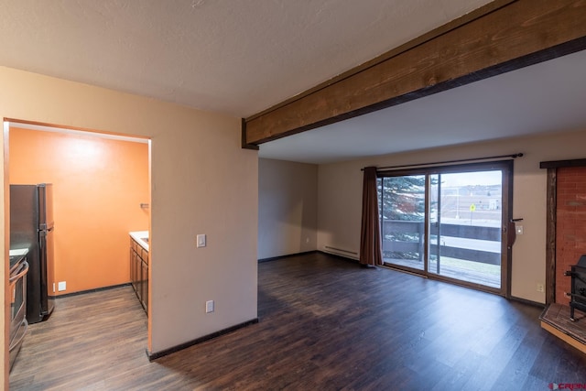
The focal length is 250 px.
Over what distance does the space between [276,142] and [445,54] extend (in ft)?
9.81

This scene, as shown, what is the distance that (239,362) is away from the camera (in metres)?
2.27

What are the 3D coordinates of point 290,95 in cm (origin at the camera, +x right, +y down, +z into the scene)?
(-2, -86, 216)

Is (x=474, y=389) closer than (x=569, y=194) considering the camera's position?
Yes

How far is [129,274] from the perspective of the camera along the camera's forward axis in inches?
160

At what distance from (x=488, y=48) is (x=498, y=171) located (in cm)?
369

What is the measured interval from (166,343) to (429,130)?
3816 millimetres

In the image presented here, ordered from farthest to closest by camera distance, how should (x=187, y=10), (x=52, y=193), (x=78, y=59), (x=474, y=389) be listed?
(x=52, y=193)
(x=474, y=389)
(x=78, y=59)
(x=187, y=10)

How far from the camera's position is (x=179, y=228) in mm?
2416

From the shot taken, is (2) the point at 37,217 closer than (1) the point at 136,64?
No

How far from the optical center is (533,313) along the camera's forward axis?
3.27 m

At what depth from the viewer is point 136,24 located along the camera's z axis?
1231mm

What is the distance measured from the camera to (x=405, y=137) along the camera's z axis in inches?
143

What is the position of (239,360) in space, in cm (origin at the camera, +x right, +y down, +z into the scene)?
(-49, 152, 230)

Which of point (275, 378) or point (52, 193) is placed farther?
point (52, 193)

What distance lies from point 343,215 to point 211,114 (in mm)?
4345

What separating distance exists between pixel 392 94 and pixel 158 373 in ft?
9.13

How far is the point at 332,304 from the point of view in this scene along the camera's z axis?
11.5 ft

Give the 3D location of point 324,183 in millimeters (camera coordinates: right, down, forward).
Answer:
(844, -318, 6668)

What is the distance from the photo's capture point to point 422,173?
4.72 metres

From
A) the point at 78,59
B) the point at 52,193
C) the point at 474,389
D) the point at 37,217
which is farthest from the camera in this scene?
the point at 52,193

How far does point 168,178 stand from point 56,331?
217 cm

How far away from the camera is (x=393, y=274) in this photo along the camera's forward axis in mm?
4914
